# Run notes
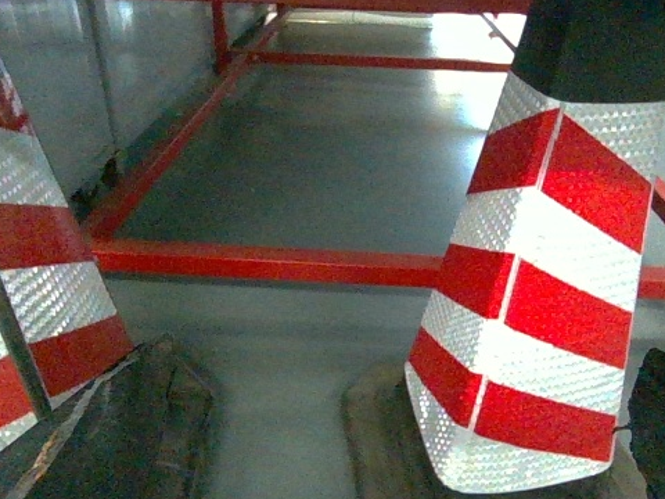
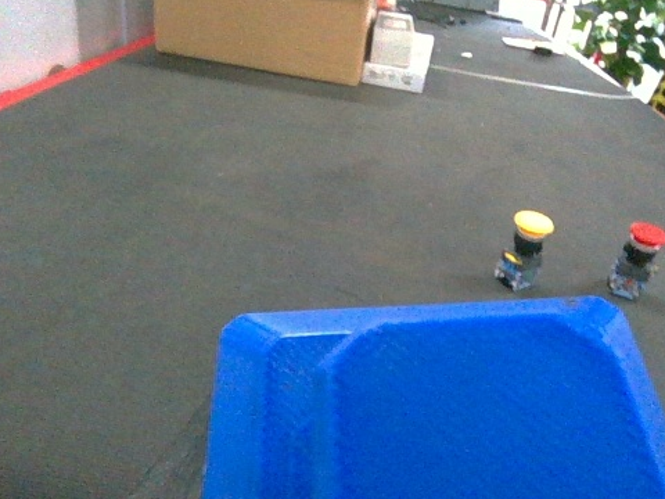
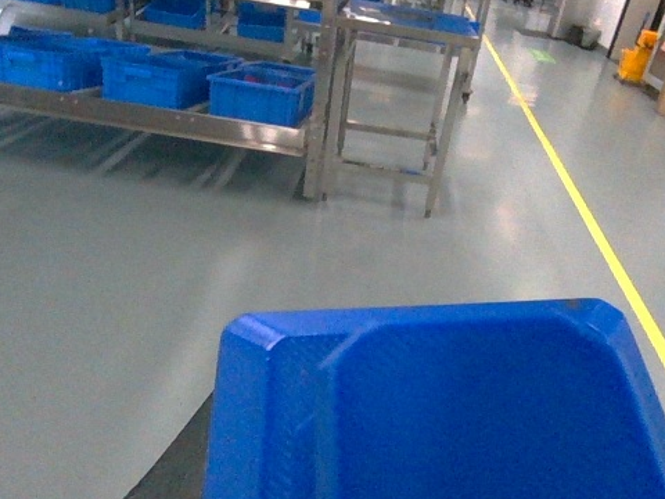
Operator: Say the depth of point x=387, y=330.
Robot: 63 mm
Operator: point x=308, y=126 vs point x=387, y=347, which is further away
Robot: Point x=308, y=126
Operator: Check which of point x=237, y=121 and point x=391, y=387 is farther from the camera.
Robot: Point x=237, y=121
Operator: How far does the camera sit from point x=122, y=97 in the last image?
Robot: 2217 mm
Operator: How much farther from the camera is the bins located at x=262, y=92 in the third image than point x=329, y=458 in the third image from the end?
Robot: 1388 mm
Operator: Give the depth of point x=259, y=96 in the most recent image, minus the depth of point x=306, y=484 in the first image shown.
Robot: 1430 mm
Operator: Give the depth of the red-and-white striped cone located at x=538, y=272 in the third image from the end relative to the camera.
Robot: 482 mm
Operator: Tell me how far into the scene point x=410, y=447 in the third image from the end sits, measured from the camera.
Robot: 698 mm
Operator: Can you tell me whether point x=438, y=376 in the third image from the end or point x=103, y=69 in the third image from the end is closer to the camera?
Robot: Point x=438, y=376 in the third image from the end
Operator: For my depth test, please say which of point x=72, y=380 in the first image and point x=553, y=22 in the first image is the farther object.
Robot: Point x=72, y=380 in the first image
